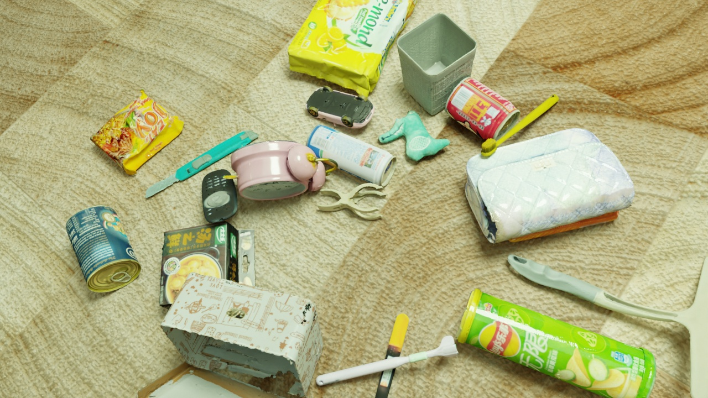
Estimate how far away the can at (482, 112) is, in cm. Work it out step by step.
Edges: (452, 90), (510, 129)
Actual span ≈ 10.5 cm
Span in pixels = √((510 - 452)² + (129 - 90)²) = 70 px
Focal length ≈ 510 px
Distance from the camera = focal length × actual span / span in pixels = 510 × 10.5 / 70 = 76.5 cm
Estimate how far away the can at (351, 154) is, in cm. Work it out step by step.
Edges: (308, 138), (391, 172)
Actual span ≈ 13.7 cm
Span in pixels = √((391 - 308)² + (172 - 138)²) = 90 px
Distance from the camera = focal length × actual span / span in pixels = 510 × 13.7 / 90 = 77.6 cm
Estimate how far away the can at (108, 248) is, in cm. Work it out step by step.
Edges: (85, 208), (118, 288)
Actual span ≈ 13.0 cm
Span in pixels = √((118 - 85)² + (288 - 208)²) = 87 px
Distance from the camera = focal length × actual span / span in pixels = 510 × 13.0 / 87 = 76.2 cm
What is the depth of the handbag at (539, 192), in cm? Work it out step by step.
Edges: (469, 205), (622, 165)
Actual span ≈ 21.6 cm
Span in pixels = √((622 - 469)² + (205 - 165)²) = 158 px
Distance from the camera = focal length × actual span / span in pixels = 510 × 21.6 / 158 = 69.7 cm
